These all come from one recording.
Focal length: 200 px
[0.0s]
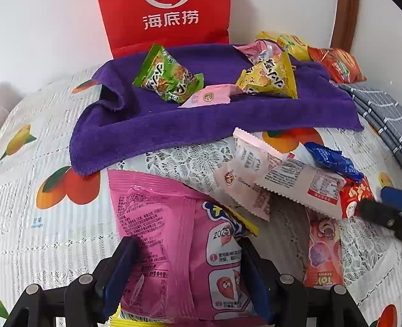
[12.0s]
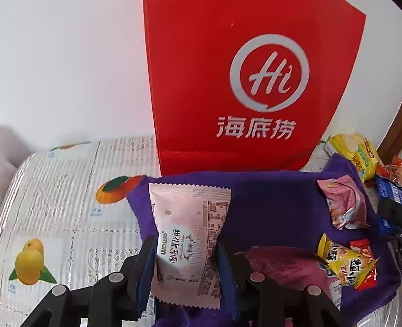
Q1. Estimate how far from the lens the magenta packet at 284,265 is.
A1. 11.5 centimeters

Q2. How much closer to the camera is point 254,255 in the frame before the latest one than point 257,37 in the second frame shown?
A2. 5.0 centimeters

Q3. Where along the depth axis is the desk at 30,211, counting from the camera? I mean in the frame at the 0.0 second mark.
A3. 13.7 centimeters

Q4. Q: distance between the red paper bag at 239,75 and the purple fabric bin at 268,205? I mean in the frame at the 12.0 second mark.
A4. 16.0 centimeters

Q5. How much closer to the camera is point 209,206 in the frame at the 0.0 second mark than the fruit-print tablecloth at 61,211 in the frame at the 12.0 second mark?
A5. 10.6 centimeters

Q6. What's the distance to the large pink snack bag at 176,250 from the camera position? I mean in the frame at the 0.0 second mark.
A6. 8.9 centimeters

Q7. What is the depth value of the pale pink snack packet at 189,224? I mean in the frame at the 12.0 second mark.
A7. 10.8 centimeters

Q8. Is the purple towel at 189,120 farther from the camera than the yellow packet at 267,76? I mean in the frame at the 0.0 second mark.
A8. no

